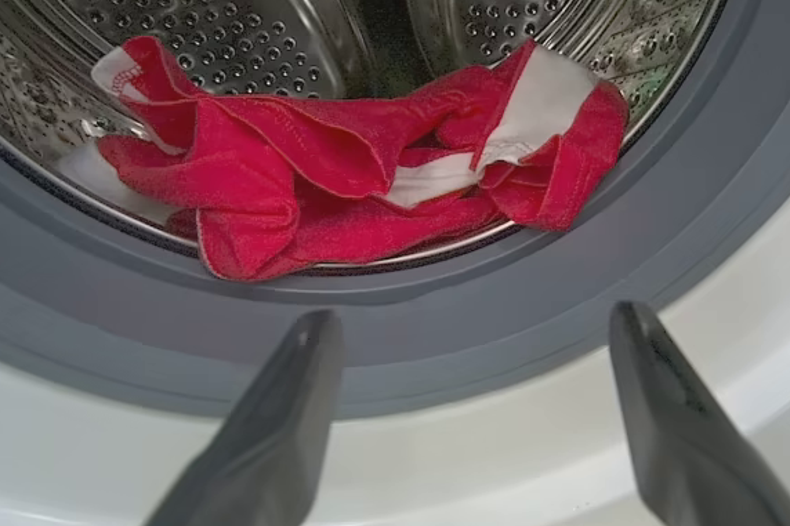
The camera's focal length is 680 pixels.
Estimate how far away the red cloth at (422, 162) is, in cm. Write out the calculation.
True size ≈ 19.5 cm
Endpoints: (104, 158), (612, 165)
Apparent size = √((612 - 104)² + (165 - 158)²) = 508 px
Distance = focal length × true size / apparent size = 680 × 19.5 / 508 = 26.1 cm
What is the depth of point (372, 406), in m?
0.236
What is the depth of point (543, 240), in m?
0.264
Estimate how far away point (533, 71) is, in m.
0.303
